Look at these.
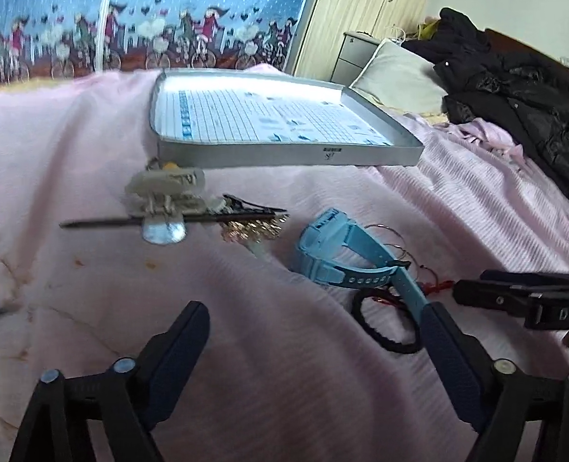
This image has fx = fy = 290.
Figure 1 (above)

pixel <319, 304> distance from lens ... 170 mm.
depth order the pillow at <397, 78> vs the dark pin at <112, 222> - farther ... The pillow.
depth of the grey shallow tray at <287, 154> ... 292 mm.
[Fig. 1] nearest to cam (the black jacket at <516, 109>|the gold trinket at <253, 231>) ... The gold trinket.
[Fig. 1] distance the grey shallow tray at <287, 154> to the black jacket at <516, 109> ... 770 mm.
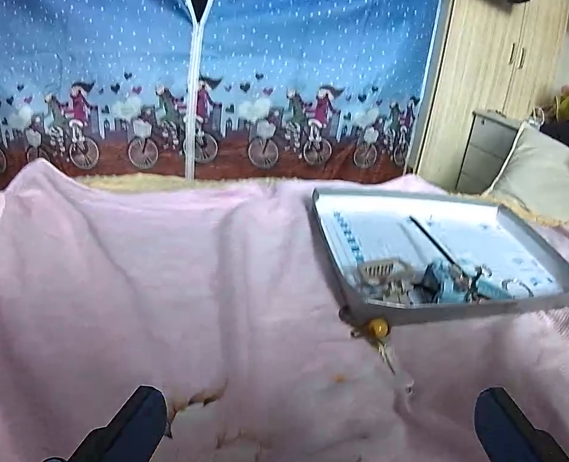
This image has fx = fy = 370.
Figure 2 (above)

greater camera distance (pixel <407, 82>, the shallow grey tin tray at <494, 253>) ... Pixel <407, 82>.
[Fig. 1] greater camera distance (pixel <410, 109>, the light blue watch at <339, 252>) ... Pixel <410, 109>.
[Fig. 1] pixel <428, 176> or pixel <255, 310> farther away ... Pixel <428, 176>.
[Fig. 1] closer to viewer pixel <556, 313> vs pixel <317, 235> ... Pixel <556, 313>.
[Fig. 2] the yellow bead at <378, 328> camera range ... 313 mm.
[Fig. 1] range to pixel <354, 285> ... 191 mm.
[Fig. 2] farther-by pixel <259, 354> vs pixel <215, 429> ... 81 mm.
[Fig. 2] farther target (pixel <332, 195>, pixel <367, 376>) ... Pixel <332, 195>.
